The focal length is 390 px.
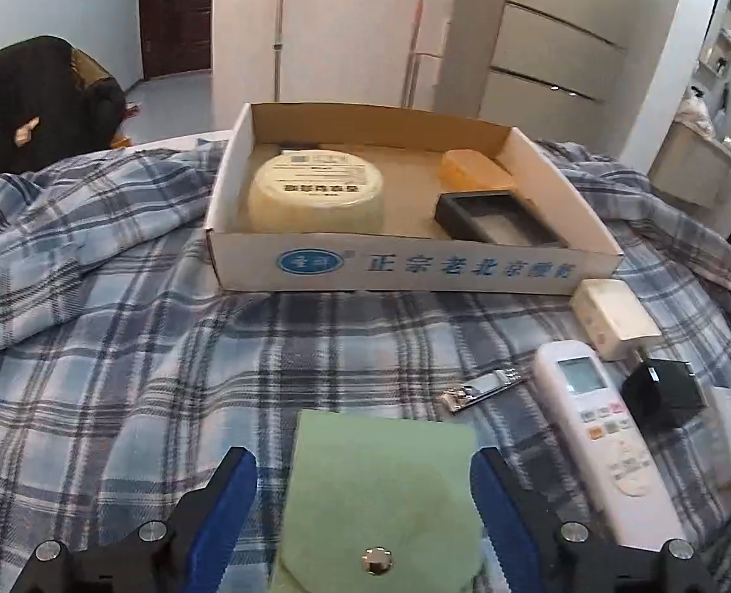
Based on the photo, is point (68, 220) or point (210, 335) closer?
point (210, 335)

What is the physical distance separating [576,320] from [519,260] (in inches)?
2.27

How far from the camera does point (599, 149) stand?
1.516m

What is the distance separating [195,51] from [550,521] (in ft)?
14.555

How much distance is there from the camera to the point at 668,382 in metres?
0.151

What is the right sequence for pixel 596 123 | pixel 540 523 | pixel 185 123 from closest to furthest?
pixel 540 523 < pixel 596 123 < pixel 185 123

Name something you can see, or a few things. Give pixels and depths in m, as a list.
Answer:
- black plug adapter (664,393): 0.146 m
- small screen (584,374): 0.165 m
- white square charger block (613,320): 0.191 m
- printed label (317,184): 0.185 m
- orange lidded case (476,170): 0.289 m
- metal snap (376,561): 0.107 m

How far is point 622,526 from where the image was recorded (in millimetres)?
110

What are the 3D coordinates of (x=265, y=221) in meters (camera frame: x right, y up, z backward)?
(-0.047, 0.036, -0.178)

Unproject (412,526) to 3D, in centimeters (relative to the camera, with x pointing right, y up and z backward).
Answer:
(1.6, -7.7, -11.6)

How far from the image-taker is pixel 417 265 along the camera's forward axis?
19.4 centimetres

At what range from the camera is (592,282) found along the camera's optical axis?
0.697ft

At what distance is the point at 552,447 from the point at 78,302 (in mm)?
251

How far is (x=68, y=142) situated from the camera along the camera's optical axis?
0.929 m

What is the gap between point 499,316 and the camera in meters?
0.206

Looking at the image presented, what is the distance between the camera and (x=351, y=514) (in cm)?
11.8

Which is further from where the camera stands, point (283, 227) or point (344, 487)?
point (283, 227)

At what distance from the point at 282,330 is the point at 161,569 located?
0.131 metres
